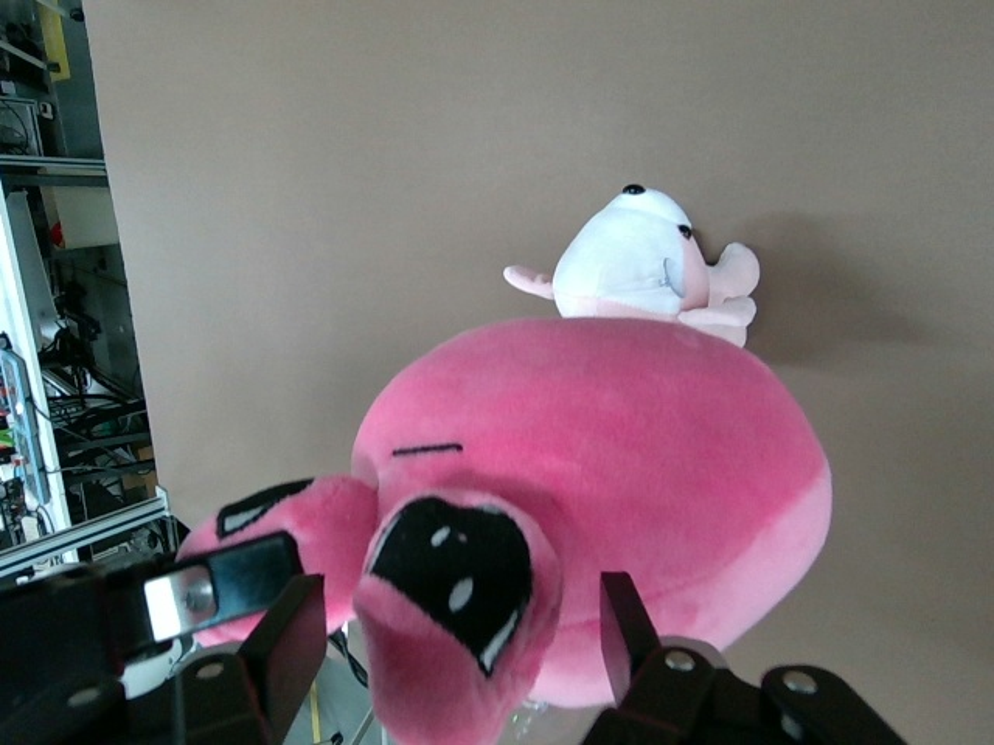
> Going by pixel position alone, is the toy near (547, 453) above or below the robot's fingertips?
In the photo, the toy near (547, 453) is above the robot's fingertips.
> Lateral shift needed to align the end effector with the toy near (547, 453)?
Roughly 2.3cm to the right.
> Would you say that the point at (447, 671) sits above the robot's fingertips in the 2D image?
No.
